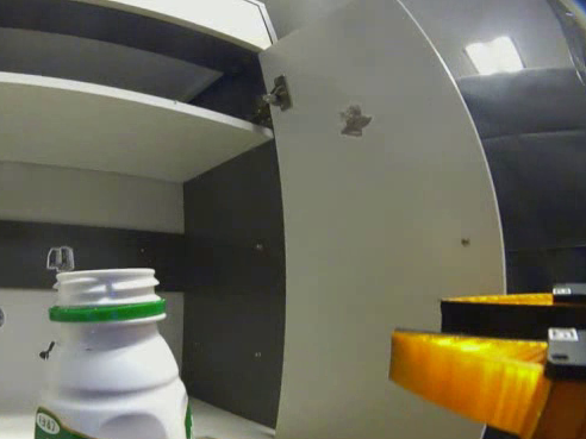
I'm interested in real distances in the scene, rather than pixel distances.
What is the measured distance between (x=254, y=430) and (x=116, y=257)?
37.8cm

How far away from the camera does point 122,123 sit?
44.4cm

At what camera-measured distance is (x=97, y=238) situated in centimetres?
55.1

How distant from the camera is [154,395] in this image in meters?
0.094

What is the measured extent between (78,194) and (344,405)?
0.526 meters

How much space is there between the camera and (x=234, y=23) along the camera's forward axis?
1.737 feet

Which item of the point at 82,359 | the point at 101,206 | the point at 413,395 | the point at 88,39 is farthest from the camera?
the point at 101,206

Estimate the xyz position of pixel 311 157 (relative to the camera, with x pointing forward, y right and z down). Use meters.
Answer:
(0.469, 0.027, -0.085)

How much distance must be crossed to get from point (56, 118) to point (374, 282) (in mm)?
422

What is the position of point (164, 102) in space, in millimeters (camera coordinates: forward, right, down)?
(428, -140, -164)

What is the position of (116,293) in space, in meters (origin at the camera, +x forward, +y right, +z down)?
(0.096, -0.049, 0.023)

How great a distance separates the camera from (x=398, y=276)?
1.203ft

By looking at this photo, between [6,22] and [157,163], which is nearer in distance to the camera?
[6,22]

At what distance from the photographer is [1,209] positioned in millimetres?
448

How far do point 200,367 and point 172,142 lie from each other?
41.2cm

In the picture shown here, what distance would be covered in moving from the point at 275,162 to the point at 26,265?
40.7 cm

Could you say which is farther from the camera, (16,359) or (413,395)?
(16,359)

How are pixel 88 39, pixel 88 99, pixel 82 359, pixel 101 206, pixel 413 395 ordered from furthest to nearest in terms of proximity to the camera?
1. pixel 101 206
2. pixel 88 39
3. pixel 88 99
4. pixel 413 395
5. pixel 82 359

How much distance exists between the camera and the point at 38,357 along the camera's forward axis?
1.423ft

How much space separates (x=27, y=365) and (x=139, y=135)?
42.8 cm

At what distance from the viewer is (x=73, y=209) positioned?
1.753 ft

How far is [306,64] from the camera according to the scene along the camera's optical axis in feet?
1.587

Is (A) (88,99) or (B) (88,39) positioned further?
(B) (88,39)
